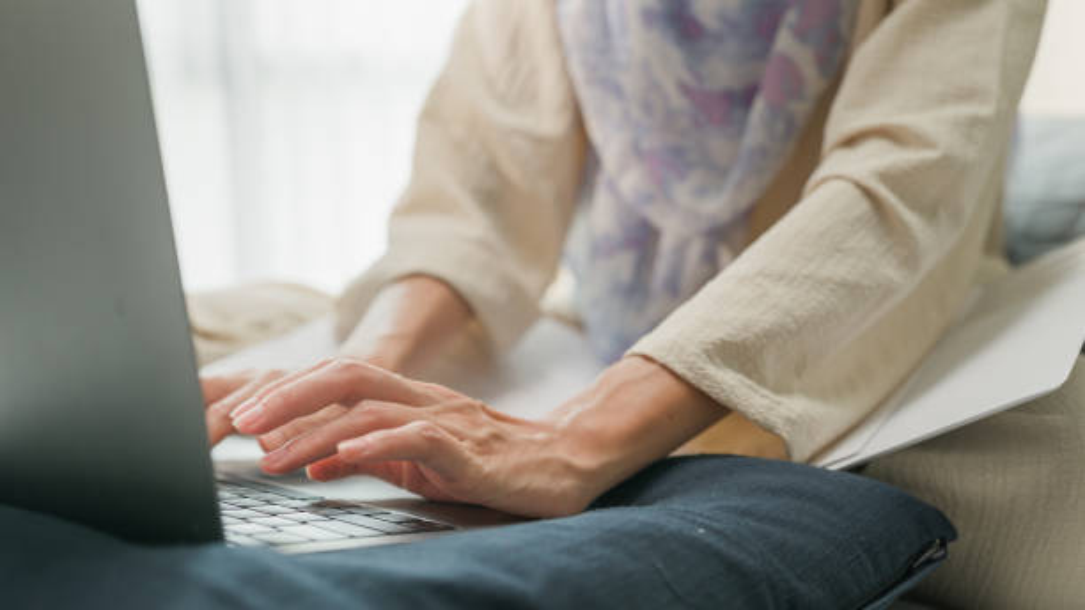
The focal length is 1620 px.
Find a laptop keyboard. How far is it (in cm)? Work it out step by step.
Pixel: (304, 516)
Opposite edges: (220, 508), (451, 529)
Apparent span = √((451 − 220)² + (529 − 508)²) = 232 px
Real span ≈ 9.9 cm
Distance = focal length × real span / apparent span = 1620 × 9.9 / 232 = 69.1 cm
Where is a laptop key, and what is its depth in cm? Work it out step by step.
Pixel: (373, 523)
Opposite edges: (335, 516), (410, 531)
Apparent span = √((410 − 335)² + (531 − 516)²) = 76 px
Real span ≈ 3.2 cm
Distance = focal length × real span / apparent span = 1620 × 3.2 / 76 = 68.2 cm
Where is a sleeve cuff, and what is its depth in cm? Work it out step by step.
Pixel: (452, 270)
Opposite edges: (351, 282), (536, 300)
Apparent span = √((536 − 351)² + (300 − 282)²) = 186 px
Real span ≈ 11.6 cm
Distance = focal length × real span / apparent span = 1620 × 11.6 / 186 = 101.0 cm
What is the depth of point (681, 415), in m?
0.78
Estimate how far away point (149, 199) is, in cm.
58.2
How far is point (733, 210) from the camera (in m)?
1.01
